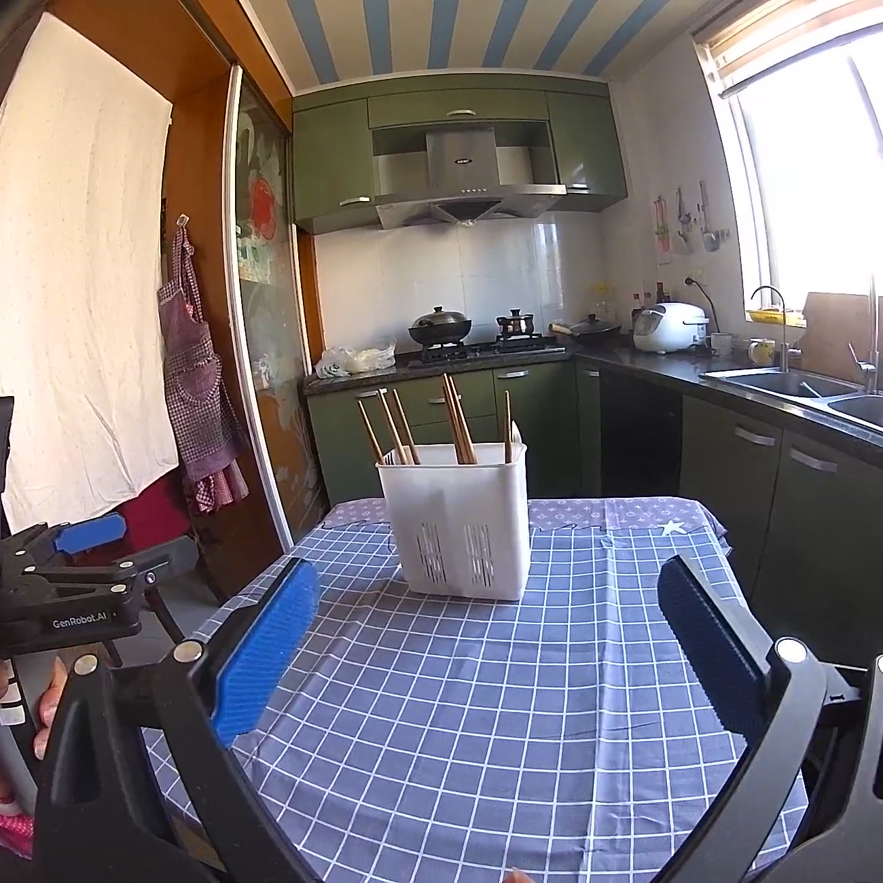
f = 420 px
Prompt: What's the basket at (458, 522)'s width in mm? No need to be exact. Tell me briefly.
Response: Approximately 140 millimeters.

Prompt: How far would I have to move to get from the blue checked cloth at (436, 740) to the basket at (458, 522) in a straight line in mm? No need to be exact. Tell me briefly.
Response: The distance is about 205 millimeters.

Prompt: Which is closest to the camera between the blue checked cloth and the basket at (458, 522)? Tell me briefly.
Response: Looks like the blue checked cloth.

